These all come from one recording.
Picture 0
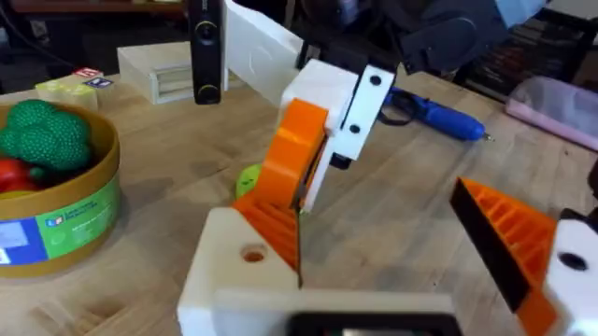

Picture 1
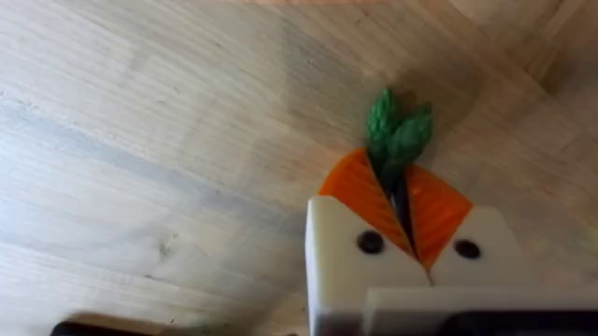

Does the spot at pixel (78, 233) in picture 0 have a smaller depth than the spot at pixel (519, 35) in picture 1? No.
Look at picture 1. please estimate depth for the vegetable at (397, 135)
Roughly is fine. 191 mm.
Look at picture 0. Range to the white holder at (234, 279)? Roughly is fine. 101 mm.
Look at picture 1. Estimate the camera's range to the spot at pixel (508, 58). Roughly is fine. 189 mm.
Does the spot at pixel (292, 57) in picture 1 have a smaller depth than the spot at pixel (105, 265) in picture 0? Yes.
